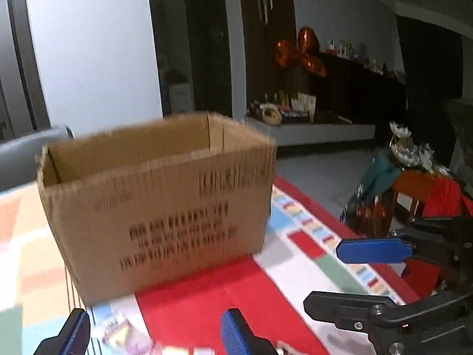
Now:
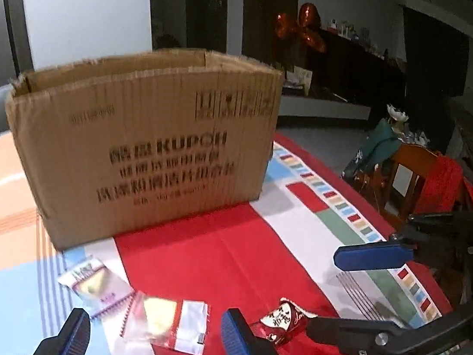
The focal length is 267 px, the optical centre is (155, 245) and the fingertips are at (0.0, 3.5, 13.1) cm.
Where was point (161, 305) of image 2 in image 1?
[176, 352]
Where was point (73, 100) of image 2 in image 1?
[96, 192]
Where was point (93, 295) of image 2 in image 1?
[120, 347]
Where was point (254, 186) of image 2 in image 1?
[256, 241]
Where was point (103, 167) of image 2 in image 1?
[124, 242]
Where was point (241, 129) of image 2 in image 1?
[241, 198]
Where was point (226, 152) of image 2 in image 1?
[228, 219]
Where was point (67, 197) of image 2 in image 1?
[95, 267]
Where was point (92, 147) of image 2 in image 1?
[114, 227]
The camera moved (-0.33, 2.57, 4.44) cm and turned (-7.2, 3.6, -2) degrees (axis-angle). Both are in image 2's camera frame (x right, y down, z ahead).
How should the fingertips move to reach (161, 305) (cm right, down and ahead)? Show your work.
Same point in image 1: (176, 352)
Lens distortion: too large to triangulate
Depth by eye ≈ 20.0 cm
Right of the camera = (x - centre x) × depth / focal length = (161 - 155) × 20.0 / 267 = 0.4 cm
Down from the camera = (y - centre y) × depth / focal length = (305 - 245) × 20.0 / 267 = 4.5 cm
Offset = (right, down, depth) - fingertips = (0.4, 4.5, 20.0) - (0.0, 3.5, 13.1) = (0.4, 1.0, 6.9) cm
Between the fingers? no
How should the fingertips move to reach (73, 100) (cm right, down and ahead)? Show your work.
Same point in image 1: (96, 192)
Lens distortion: too large to triangulate
Depth by eye ≈ 15.4 cm
Right of the camera ≈ -5.5 cm
Down from the camera ≈ -9.7 cm
Offset = (right, down, depth) - fingertips = (-5.5, -9.7, 15.4) - (0.0, 3.5, 13.1) = (-5.5, -13.2, 2.3) cm
Between the fingers? no
